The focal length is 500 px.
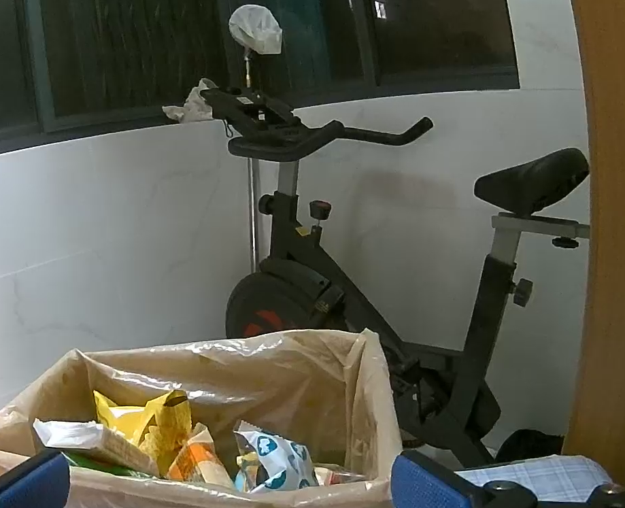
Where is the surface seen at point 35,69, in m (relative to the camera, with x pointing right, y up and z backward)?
(-0.754, 0.557, -1.231)

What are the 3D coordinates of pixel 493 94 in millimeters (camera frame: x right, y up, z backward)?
(447, 392, -1144)

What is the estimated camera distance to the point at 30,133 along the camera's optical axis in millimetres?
1234

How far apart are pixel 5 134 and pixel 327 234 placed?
3.306 ft

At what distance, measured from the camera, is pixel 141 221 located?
138.9cm

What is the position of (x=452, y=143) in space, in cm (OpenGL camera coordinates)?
(36.1, 28.7, -124.9)

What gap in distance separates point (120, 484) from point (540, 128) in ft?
3.745

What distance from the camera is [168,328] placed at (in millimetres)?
1463

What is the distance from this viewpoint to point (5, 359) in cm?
108.5

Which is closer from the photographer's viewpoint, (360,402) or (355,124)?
(360,402)

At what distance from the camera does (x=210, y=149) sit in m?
1.572

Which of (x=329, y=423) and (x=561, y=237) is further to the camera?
(x=561, y=237)

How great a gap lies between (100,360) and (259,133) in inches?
31.67

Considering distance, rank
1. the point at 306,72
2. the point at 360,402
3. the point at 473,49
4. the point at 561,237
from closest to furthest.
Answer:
the point at 360,402 → the point at 561,237 → the point at 473,49 → the point at 306,72

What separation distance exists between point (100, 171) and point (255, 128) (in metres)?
0.451

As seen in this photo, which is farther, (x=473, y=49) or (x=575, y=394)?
(x=473, y=49)

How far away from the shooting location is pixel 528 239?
45.50 inches

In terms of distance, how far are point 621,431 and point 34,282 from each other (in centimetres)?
127.3

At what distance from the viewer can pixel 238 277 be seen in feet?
5.446

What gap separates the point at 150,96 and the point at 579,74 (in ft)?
4.085

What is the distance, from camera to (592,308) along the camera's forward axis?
56.0cm

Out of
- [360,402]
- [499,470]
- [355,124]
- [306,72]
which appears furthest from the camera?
[306,72]

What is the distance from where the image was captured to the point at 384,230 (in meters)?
1.458
